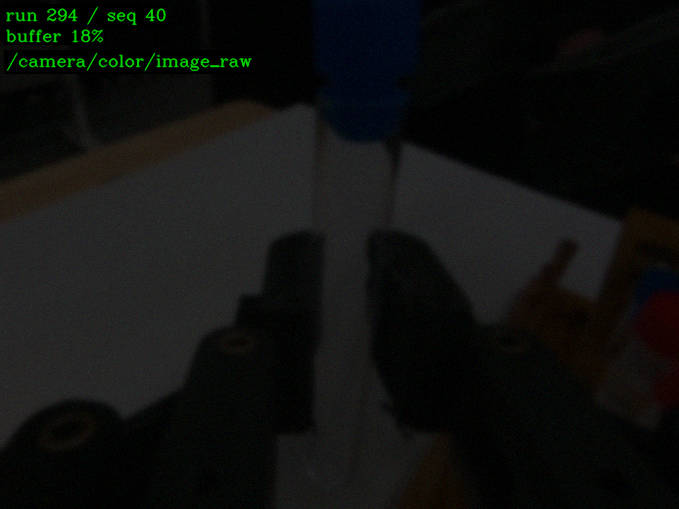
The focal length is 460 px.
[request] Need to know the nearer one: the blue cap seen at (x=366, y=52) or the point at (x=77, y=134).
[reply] the blue cap seen at (x=366, y=52)
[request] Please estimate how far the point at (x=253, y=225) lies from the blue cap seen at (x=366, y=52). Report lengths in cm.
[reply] approximately 31.7 cm
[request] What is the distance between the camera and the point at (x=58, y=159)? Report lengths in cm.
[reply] approximately 156.3 cm
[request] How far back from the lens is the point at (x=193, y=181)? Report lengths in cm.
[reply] approximately 40.9 cm
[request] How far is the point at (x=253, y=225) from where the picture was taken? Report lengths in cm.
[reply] approximately 36.9 cm
